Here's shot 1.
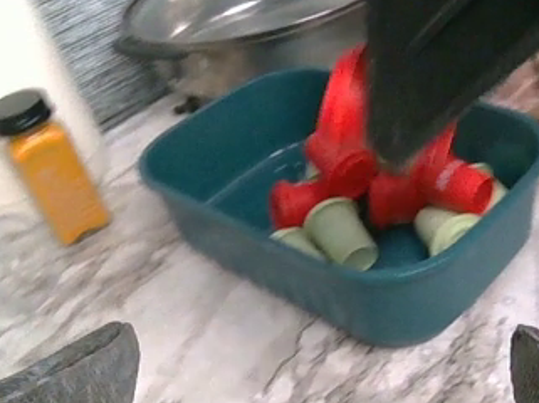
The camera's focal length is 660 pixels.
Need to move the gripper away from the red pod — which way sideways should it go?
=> left
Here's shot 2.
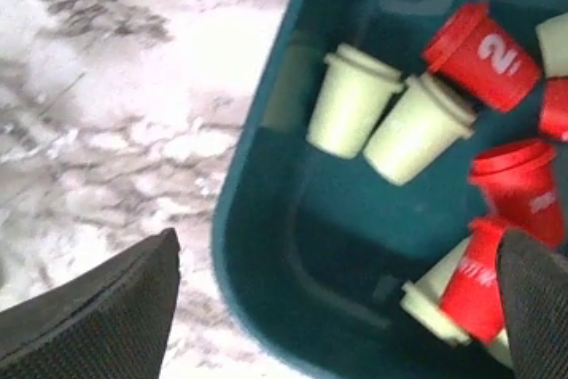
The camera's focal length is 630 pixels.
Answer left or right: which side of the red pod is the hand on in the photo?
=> left
